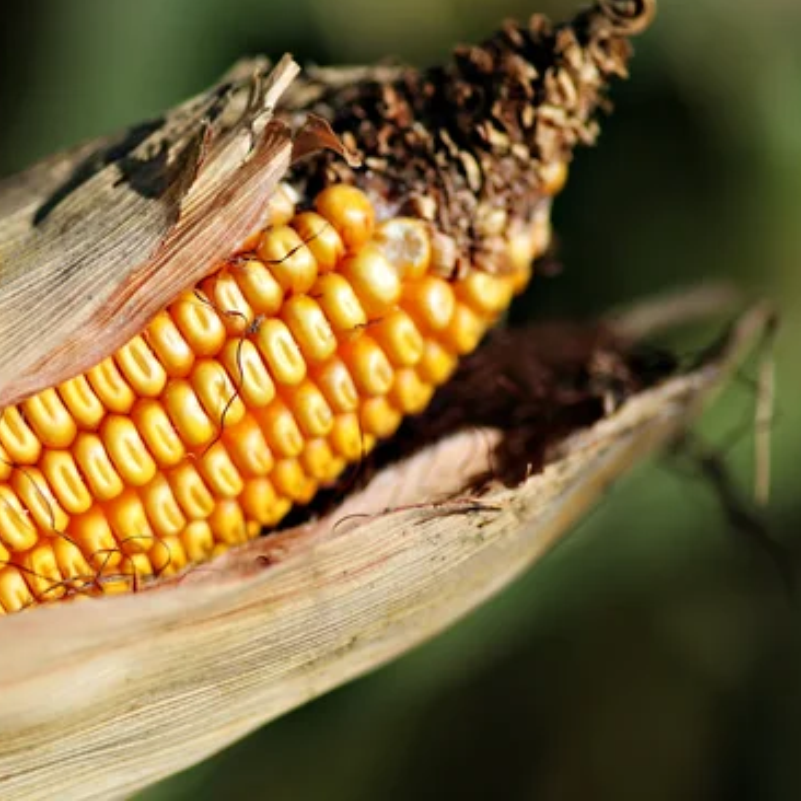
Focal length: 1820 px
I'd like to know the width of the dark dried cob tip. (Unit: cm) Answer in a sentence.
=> The real-world width of the dark dried cob tip is close to 2.9 centimeters.
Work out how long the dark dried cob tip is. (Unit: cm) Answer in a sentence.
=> The overall length of the dark dried cob tip works out to 5.4 centimeters.
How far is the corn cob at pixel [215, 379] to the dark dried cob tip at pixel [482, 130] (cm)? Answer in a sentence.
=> The distance separating the corn cob at pixel [215, 379] and the dark dried cob tip at pixel [482, 130] is roughly 5.2 centimeters.
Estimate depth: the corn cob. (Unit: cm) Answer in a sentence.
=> The image puts the corn cob at a depth of 24.3 centimeters.
